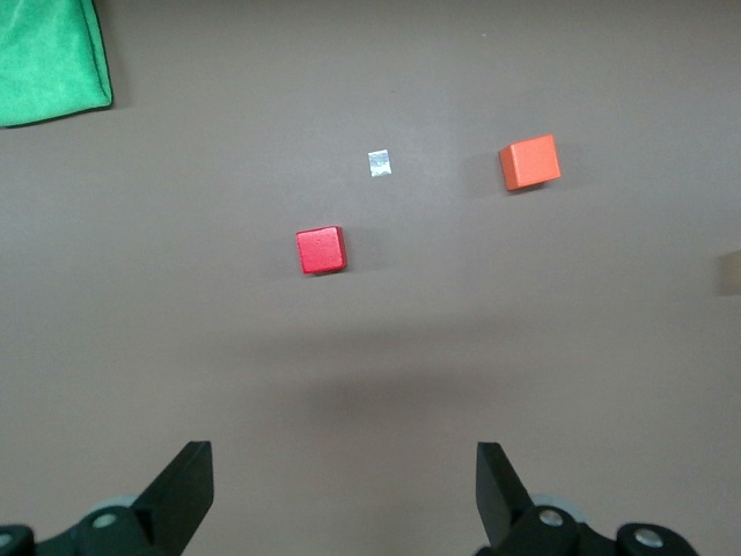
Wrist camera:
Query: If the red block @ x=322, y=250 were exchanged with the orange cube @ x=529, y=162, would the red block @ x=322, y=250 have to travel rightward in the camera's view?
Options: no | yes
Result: yes
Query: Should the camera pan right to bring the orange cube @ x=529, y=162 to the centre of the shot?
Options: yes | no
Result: yes
